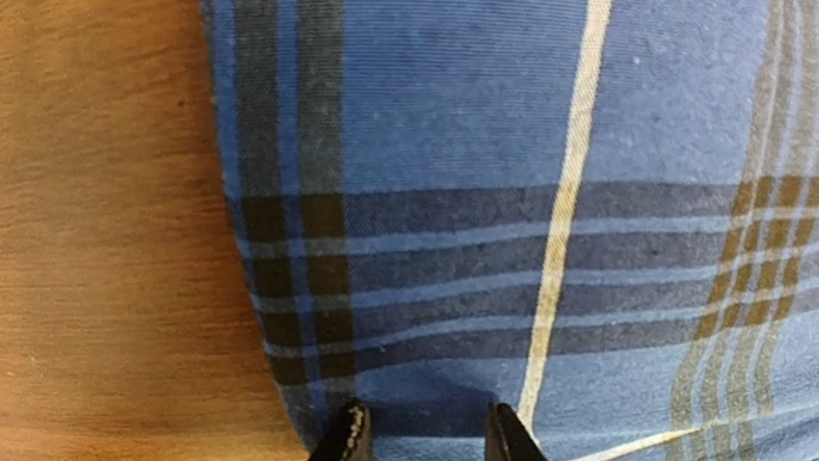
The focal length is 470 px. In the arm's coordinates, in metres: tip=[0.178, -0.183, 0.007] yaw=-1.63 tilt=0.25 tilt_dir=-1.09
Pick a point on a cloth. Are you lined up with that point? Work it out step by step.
Cloth: pixel (537, 70)
Where the gripper would land: (426, 421)
Offset right in the picture ~ 0.018 m
Offset up in the picture ~ 0.073 m
Picture right, in the arm's axes = (cos(yaw), sin(yaw)) = (cos(-1.63), sin(-1.63)) = (-0.059, -0.998)
Picture up, in the arm's axes = (-sin(yaw), cos(yaw)) = (0.998, -0.059)
Move = offset right * picture right + offset up * picture up = 0.018 * (-0.059, -0.998) + 0.073 * (0.998, -0.059) = (0.072, -0.022) m
Goal = tip + move = (0.178, -0.183) + (0.072, -0.022) = (0.250, -0.205) m
Length of the move = sqrt(0.072**2 + (-0.022)**2) = 0.075 m
Lined up (within 0.02 m)? 0.075 >= 0.02, so no
